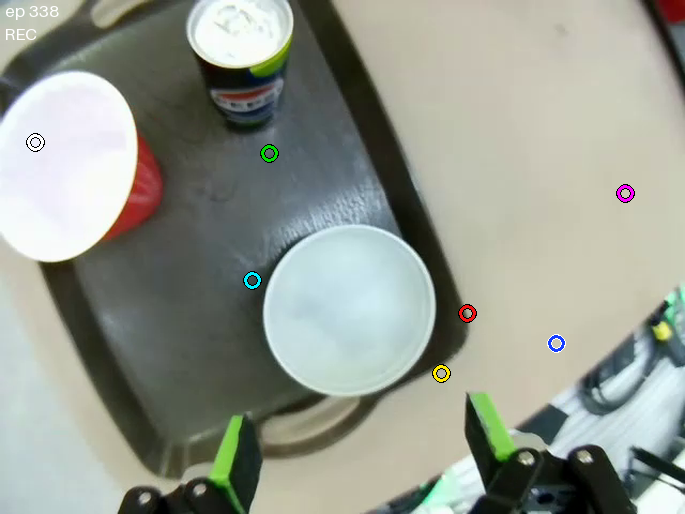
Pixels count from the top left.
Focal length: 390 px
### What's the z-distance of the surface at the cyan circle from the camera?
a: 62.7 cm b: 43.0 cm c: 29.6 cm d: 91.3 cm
c

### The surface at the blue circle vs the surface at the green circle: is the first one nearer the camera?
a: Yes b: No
b

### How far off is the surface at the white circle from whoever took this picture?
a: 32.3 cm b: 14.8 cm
b

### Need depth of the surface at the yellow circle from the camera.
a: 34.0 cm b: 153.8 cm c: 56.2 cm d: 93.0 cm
a

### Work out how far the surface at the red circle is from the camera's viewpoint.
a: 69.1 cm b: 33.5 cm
b

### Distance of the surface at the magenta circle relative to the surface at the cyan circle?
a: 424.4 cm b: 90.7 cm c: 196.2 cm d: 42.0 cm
d

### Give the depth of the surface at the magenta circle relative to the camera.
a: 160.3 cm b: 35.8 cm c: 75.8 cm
b

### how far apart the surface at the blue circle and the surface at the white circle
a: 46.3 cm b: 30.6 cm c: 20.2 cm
a

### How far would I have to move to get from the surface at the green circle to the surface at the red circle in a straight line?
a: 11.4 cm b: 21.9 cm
b

